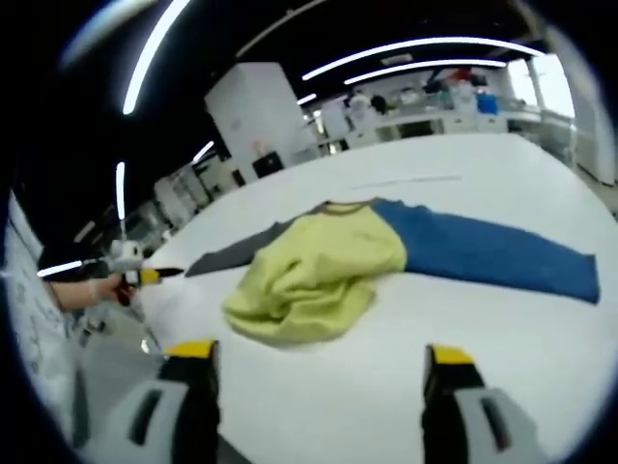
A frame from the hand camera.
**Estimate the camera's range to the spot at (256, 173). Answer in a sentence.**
The distance between the camera and the spot at (256, 173) comes out to 275.0 cm.

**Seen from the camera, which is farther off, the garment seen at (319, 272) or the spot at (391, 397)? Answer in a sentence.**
From the camera's viewpoint, the farther of the garment seen at (319, 272) and the spot at (391, 397) is the garment seen at (319, 272).

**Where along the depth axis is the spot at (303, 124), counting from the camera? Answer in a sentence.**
Along the camera's viewing axis, the spot at (303, 124) is 295.2 cm out.

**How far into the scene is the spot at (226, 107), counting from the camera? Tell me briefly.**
The spot at (226, 107) sits 244.8 cm from the camera.

